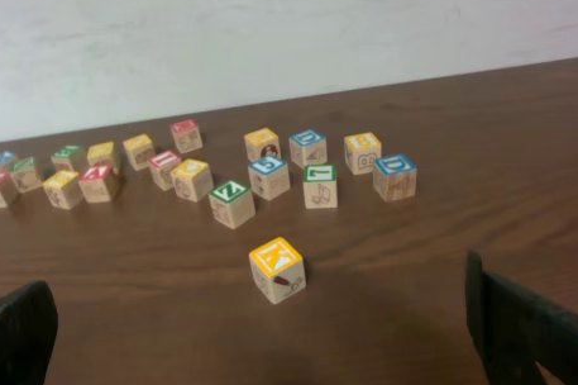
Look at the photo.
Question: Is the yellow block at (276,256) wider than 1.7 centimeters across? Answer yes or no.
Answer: yes

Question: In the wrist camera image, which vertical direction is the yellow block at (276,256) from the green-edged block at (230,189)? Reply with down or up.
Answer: down

